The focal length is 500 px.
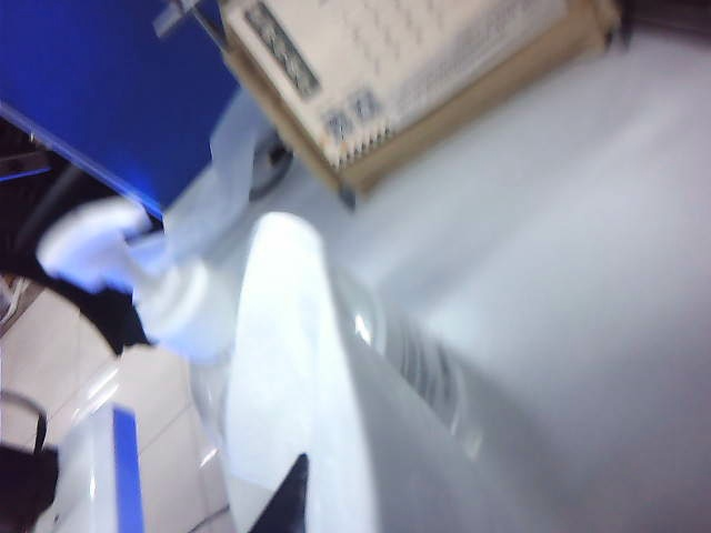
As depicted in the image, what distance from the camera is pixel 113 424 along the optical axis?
0.411 meters

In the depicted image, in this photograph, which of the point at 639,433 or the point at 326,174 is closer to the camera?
the point at 639,433

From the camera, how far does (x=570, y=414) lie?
19.7cm

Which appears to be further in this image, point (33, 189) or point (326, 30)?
point (33, 189)

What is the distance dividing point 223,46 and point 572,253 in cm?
23.4

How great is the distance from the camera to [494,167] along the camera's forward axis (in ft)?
0.942

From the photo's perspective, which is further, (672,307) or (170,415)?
(170,415)

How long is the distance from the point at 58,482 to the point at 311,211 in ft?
0.961

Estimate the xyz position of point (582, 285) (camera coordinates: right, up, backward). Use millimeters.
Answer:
(96, -9, -220)

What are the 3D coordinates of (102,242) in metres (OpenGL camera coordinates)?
(-0.072, 0.006, -0.141)

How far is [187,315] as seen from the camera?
0.160 m

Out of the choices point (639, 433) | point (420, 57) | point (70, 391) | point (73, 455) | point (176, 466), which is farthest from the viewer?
point (70, 391)

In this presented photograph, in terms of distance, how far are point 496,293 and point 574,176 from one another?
0.233ft

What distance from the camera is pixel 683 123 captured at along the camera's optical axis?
0.752 ft

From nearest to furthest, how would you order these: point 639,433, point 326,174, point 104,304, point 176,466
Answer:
point 639,433 → point 326,174 → point 104,304 → point 176,466

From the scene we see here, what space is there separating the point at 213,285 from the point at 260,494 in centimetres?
15.5

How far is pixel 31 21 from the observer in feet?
1.380

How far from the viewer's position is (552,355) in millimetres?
212

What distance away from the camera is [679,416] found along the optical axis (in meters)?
0.174

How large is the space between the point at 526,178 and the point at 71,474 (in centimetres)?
39.6

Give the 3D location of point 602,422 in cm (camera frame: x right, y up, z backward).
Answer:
(8.9, -5.8, -18.8)

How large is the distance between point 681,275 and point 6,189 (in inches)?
38.34

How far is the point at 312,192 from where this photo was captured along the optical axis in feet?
1.287
